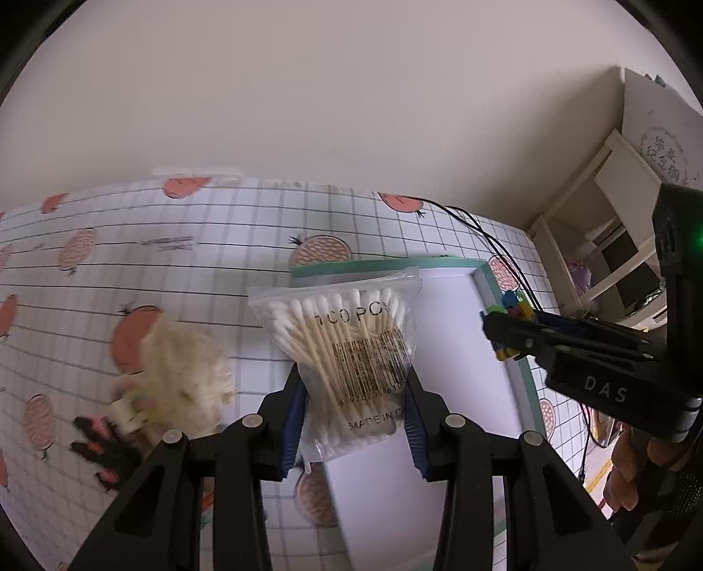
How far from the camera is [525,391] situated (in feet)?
0.80

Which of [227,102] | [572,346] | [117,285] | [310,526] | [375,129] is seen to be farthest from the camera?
[375,129]

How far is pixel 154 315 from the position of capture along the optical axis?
0.20 meters

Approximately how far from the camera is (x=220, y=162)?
1.074 feet

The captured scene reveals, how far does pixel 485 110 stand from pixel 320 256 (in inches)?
12.79

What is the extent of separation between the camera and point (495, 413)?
23.9 cm

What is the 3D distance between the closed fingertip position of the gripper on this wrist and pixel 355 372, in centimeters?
2.2

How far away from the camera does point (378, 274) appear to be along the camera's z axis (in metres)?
0.26

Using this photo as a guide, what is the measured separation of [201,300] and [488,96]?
44.1cm

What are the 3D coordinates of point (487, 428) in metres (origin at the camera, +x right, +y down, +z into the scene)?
(0.140, 0.127, 0.230)

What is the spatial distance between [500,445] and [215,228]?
0.29m

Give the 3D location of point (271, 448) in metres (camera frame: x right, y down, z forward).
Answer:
(-0.023, 0.043, 0.070)

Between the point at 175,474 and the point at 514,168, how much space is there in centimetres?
54.6

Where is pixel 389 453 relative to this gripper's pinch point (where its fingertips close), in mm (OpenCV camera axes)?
(34, 90, 70)

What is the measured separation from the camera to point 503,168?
37.3cm

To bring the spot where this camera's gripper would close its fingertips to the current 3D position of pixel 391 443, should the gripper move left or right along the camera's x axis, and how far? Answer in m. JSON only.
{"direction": "right", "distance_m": 0.035}

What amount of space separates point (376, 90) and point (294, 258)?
0.813ft

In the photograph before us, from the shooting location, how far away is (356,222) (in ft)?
1.00

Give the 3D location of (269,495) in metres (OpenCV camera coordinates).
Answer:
(-0.062, 0.148, 0.164)

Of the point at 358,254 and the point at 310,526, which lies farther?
the point at 358,254

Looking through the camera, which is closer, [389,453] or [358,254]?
[389,453]

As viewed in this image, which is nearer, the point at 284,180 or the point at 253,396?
the point at 253,396

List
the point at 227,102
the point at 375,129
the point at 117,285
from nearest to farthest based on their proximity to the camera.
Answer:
the point at 117,285, the point at 227,102, the point at 375,129

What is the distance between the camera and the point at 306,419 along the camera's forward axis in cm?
10.6

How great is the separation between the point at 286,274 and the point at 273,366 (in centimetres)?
8.9

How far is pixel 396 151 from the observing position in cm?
36.1

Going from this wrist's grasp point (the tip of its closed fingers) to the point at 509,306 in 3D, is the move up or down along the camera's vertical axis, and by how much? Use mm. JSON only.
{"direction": "up", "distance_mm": 33}
